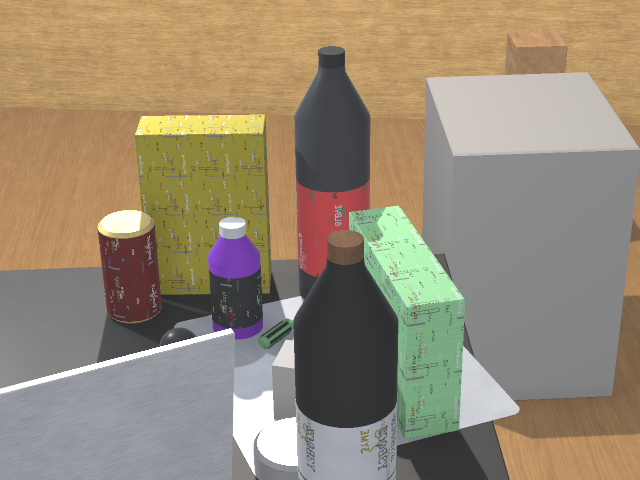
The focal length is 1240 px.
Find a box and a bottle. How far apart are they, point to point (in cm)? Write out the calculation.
Box: pixel (202, 191), depth: about 146.7 cm
Bottle: pixel (235, 281), depth: about 140.6 cm
Gap across the image: about 11.3 cm
Depth gap = 146.7 - 140.6 = 6.1 cm
Distance = sqrt(gap across the image^2 + depth gap^2) = sqrt(11.3^2 + 6.1^2) = 12.8 cm
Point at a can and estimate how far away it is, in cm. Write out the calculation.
Location: (130, 266)
Edge pixels: (124, 211), (137, 322)
Size in the image = sqrt((137 - 124)^2 + (322 - 211)^2) = 112 px
Physical size: about 13.3 cm
Distance = focal length * physical size / size in the image = 1240 * 13.3 / 112 = 147.2 cm
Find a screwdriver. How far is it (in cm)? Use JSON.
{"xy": [276, 333], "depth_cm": 142.7}
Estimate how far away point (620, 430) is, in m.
2.809
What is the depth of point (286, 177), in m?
4.012
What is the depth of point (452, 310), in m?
1.211
